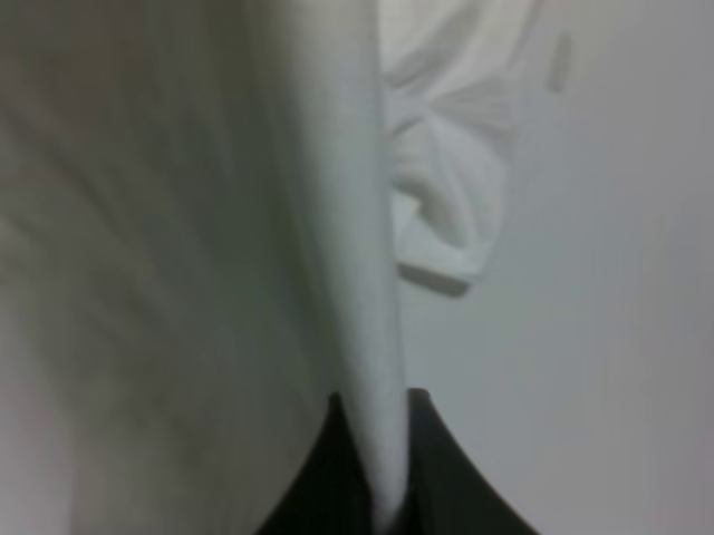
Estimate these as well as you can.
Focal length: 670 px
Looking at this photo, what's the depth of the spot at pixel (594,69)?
40.6 cm.
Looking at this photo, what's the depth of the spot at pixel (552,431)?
43.3 cm.
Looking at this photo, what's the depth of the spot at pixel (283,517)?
8.0 cm.
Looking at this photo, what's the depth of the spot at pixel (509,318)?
39.8 cm.
